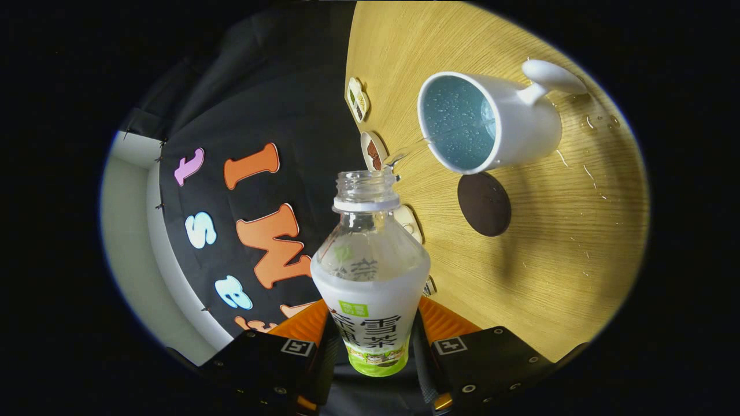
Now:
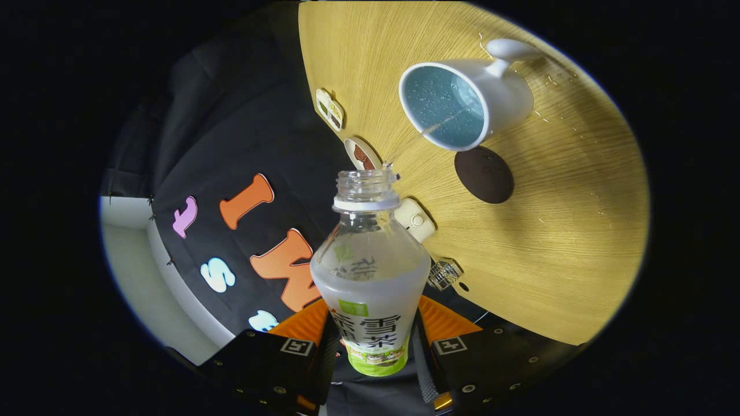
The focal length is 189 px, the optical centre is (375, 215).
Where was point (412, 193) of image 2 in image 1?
[410, 202]
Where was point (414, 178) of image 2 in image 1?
[416, 188]
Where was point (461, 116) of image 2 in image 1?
[476, 137]
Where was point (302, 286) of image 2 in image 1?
[278, 262]
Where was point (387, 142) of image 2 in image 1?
[401, 145]
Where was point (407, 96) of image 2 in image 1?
[426, 104]
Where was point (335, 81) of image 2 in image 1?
[370, 73]
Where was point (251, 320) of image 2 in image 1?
[217, 283]
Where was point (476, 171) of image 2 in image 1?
[477, 198]
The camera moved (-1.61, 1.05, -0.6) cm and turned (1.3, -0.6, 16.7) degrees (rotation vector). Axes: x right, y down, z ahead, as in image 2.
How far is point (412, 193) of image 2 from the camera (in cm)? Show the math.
Match in image 1: (410, 202)
Lens distortion: small
Corrected for the turn = (410, 202) rotated by (-1.3, 0.6, -16.7) degrees = (407, 196)
Shift in x = 407 - 412 = -5 px, too small to triangulate
Estimated depth ≈ 44.7 cm
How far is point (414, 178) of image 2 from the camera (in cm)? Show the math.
Match in image 1: (416, 188)
Lens distortion: small
Corrected for the turn = (416, 188) rotated by (-1.3, 0.6, -16.7) degrees = (409, 181)
Shift in x = 409 - 414 = -5 px, too small to triangulate
Estimated depth ≈ 39.4 cm
